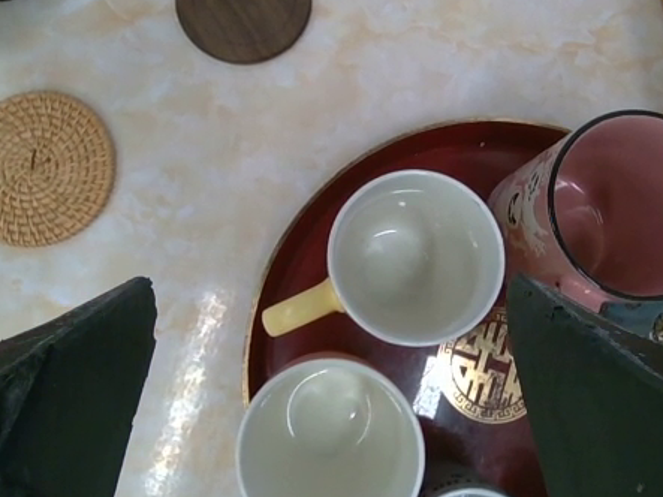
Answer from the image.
Should the gripper head left in the camera's view if it wants to get sideways closer to the tall pink cup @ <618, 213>?
no
If one arm comes in from the left edge of the photo and another from the right, which arm is farther from the woven coaster @ <36, 159>, left or right?
right
If the tall pink cup slid straight toward the gripper, which way would it move across this image, left or right?
left
If I flick the red tray @ <461, 388> sideways toward whichever left-or-right border of the image is closest, does it go right or left?
right
